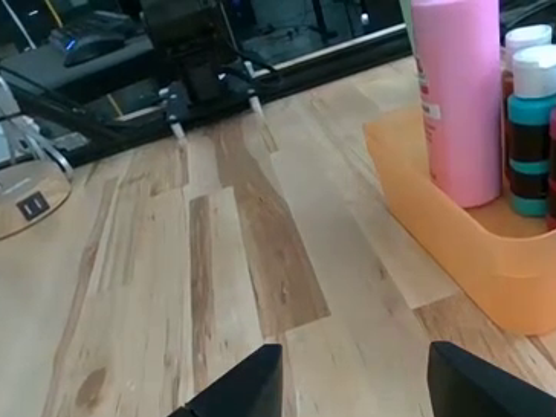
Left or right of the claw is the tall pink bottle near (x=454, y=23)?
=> right
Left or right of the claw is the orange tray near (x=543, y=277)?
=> right
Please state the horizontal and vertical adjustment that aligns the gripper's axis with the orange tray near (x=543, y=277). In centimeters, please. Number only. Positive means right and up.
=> (8.9, -2.2)
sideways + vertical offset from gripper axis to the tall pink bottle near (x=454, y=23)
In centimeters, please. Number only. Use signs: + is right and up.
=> (6.6, 9.1)
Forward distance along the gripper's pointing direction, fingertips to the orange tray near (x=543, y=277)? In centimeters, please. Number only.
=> 10.9
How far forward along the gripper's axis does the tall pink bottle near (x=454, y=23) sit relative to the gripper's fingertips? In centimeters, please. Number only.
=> 21.2
